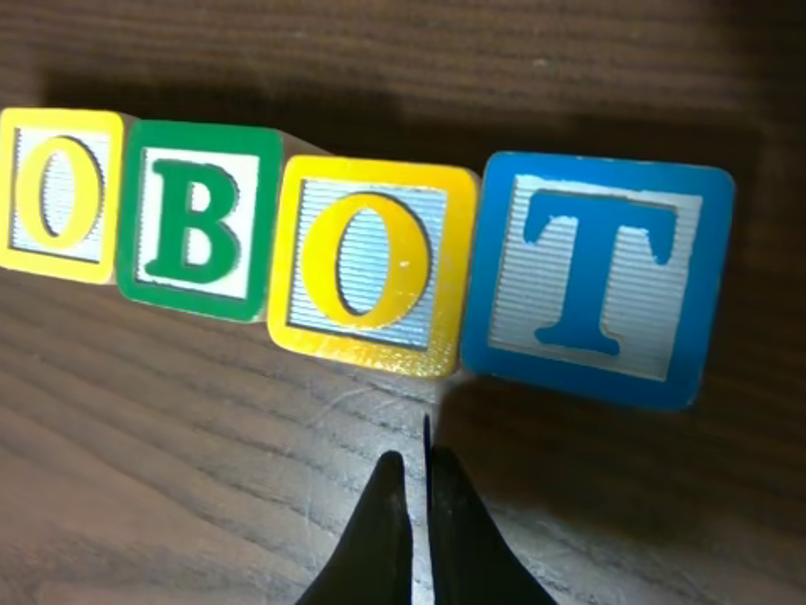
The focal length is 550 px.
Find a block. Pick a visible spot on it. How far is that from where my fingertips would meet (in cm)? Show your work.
Where the fingertips would meet: at (401, 500), depth ~ 9.5 cm
Block: at (601, 231), depth ~ 7.0 cm
Forward = object depth - fingertip depth = 7.0 - 9.5 = -2.5 cm
Right of the fingertips ~ 2.6 cm
Down from the fingertips ~ -4.3 cm
Distance = sqrt(forward**2 + right**2 + down**2) = sqrt((-2.5)**2 + 2.6**2 + (-4.3)**2) = 5.6 cm
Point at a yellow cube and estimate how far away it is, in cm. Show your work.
Location: (58, 144)
Opposite edges: (53, 275), (62, 110)
Apparent span = sqrt((62 - 53)**2 + (275 - 110)**2) = 165 px
Actual span ~ 2.9 cm
Depth = focal length * actual span / apparent span = 550 * 2.9 / 165 = 9.7 cm
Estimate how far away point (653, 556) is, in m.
0.098
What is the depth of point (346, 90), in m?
0.112
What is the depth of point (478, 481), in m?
0.107
